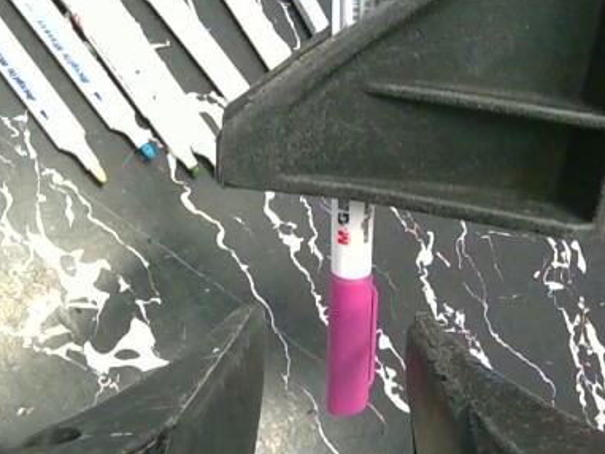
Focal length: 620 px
Given 20cm, is pixel <442, 227> nearer the camera than that?
(A) No
(B) Yes
Answer: A
Find the depth of pixel <510, 45>.
(A) 6.5cm
(B) 12.2cm
Answer: B
Which of pixel <526, 426> and pixel <354, 229> is at the front, depth-wise?
(A) pixel <354, 229>
(B) pixel <526, 426>
Answer: B
depth from camera for pixel <529, 242>
(A) 38.1cm
(B) 58.2cm
Answer: A
Along the viewing direction, how far away is pixel <435, 189>?
(A) 19.8cm
(B) 13.2cm
Answer: B
What's the straight distance from pixel <510, 45> over to pixel <526, 426>?
(A) 7.6cm
(B) 3.8cm
(C) 15.3cm
Answer: A
Compute the depth of pixel <510, 72> in camera coordinates.
(A) 12.4cm
(B) 41.0cm
(C) 22.5cm
(D) 74.8cm
Answer: A
